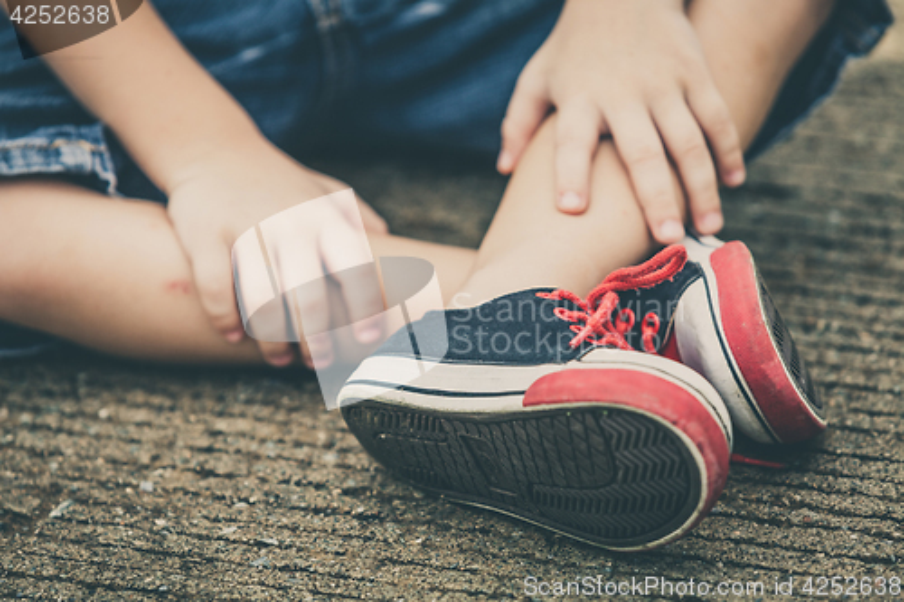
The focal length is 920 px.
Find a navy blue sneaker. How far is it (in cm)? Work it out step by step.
Position in the image: (552, 411)
Edges: (342, 389), (729, 429)
Apparent span = √((729 - 342)² + (429 - 389)²) = 389 px
Physical span ≈ 17.0 cm
Distance = focal length × physical span / apparent span = 920 × 17.0 / 389 = 40.2 cm
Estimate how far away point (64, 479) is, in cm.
47.1
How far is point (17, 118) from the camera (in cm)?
52.7
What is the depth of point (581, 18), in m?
0.52
